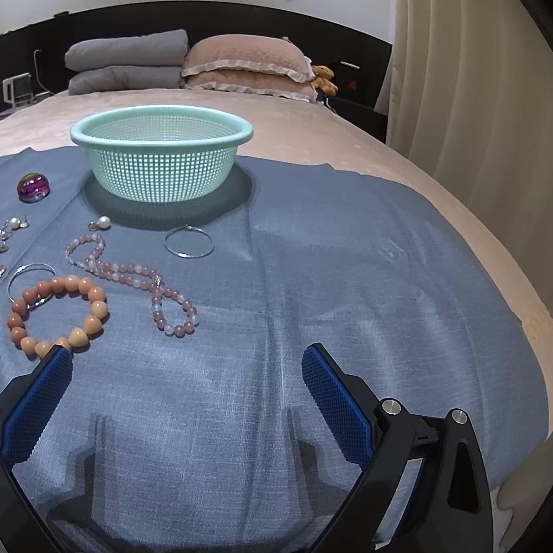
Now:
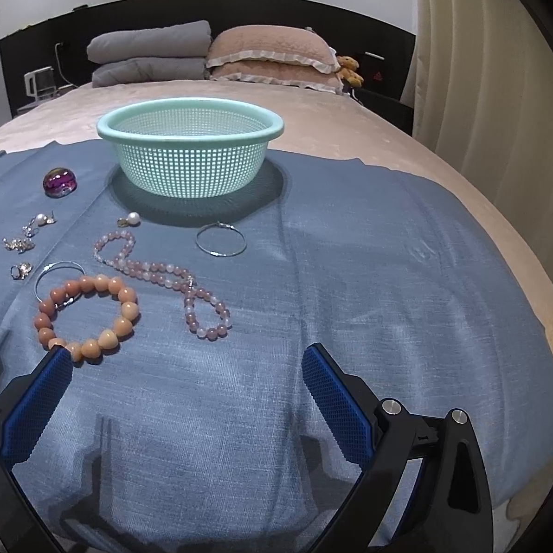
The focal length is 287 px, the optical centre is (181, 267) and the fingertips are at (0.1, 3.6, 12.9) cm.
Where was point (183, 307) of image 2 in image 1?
[150, 306]
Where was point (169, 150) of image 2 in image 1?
[139, 155]
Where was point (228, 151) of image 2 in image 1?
[196, 156]
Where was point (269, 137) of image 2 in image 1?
[237, 141]
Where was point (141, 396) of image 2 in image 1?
[111, 393]
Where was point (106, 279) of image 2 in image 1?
[76, 279]
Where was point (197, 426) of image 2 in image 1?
[167, 421]
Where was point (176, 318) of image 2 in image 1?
[144, 316]
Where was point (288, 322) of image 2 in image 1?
[254, 318]
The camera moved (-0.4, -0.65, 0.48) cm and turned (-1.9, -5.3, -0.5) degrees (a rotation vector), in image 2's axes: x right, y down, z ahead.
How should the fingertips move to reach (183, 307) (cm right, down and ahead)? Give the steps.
Same point in image 1: (150, 306)
Lens distortion: small
Without the rotation = (150, 306) rotated by (1.9, 5.3, 0.5) degrees = (176, 296)
Parallax in y = 296 − 307 = -11 px
Pixels from centre = 296 − 267 = 29 px
Depth = (focal length × move down − pixels from centre × move ahead) ÷ parallax = (287 × (-0.65) − 29 × 0.48) ÷ (-11) = (-186.55 − 13.92) ÷ (-11) = -200.47 ÷ (-11) = 18.2 cm
Right of the camera = (x − centre x) × depth ÷ focal length = (183 − 181) × 18.2 ÷ 287 = 0.1 cm
Down from the camera = (y − centre y) × depth ÷ focal length = (307 − 267) × 18.2 ÷ 287 = 2.5 cm
Offset = (right, down, depth) − fingertips = (0.1, 2.5, 18.2) − (0.1, 3.6, 12.9) = (0.0, -1.1, 5.3) cm
If I closed now, would that point be between the fingertips? no
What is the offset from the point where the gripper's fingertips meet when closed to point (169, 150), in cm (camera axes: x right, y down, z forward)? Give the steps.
Same point in image 1: (139, 155)
Lens distortion: small
Without the rotation = (139, 155) rotated by (1.9, 5.3, 0.5) degrees = (166, 145)
Parallax in y = 145 − 150 = -5 px, too small to triangulate
Estimated depth ≈ 22.1 cm
Right of the camera ≈ -1.0 cm
Down from the camera ≈ -9.7 cm
Offset = (right, down, depth) − fingertips = (-1.0, -9.7, 22.1) − (0.1, 3.6, 12.9) = (-1.1, -13.3, 9.2) cm
If I closed now, would that point be between the fingertips? no
